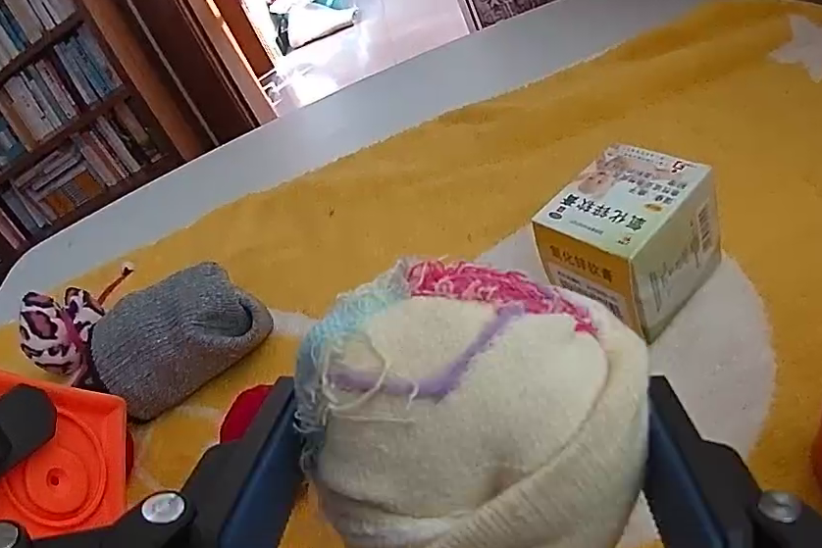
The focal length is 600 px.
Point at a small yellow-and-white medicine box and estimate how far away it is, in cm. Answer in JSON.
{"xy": [631, 232], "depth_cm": 18.5}
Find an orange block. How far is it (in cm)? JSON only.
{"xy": [70, 485], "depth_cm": 14.3}
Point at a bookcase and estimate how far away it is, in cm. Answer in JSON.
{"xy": [26, 109], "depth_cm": 136.9}
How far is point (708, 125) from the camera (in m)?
0.284
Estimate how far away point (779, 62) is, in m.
0.302
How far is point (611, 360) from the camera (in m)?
0.099
